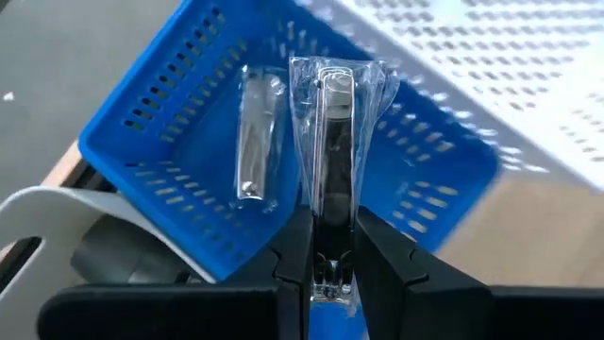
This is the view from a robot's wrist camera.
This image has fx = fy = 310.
Question: Estimate the distance that separates the spot at pixel [303, 33] and the spot at pixel [221, 277].
A. 196 millimeters B. 115 millimeters C. 68 millimeters D. 332 millimeters
Answer: B

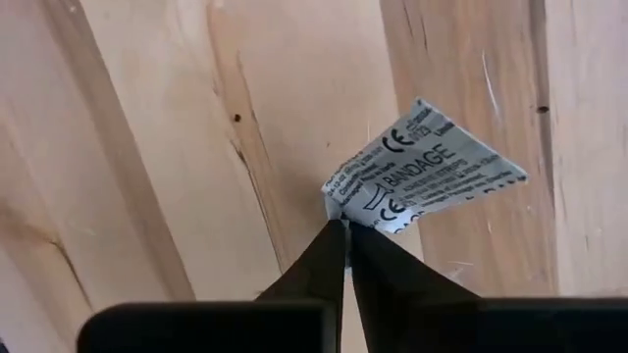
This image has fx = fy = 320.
Question: Estimate the distance that separates the spot at pixel [238, 94] and the spot at pixel [15, 222].
A. 136 millimeters B. 96 millimeters
Answer: B

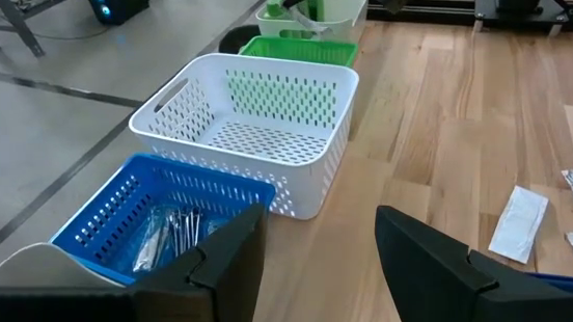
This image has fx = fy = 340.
Question: Estimate the distance that separates the spot at pixel [328, 290] and the spot at pixel [126, 8].
A. 3602 millimeters B. 2524 millimeters C. 7337 millimeters D. 5141 millimeters
Answer: A

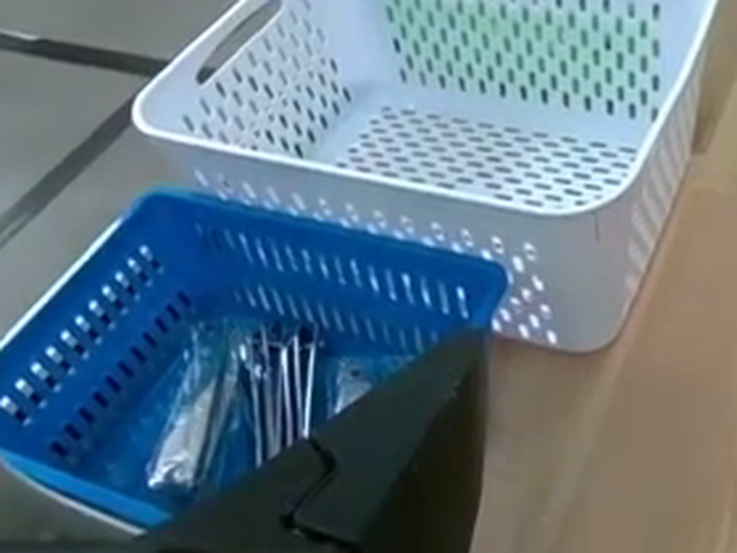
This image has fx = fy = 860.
Question: Estimate the distance that separates the spot at pixel [427, 404] and the spot at pixel [730, 301].
A. 47 millimeters B. 147 millimeters C. 260 millimeters D. 84 millimeters
Answer: C

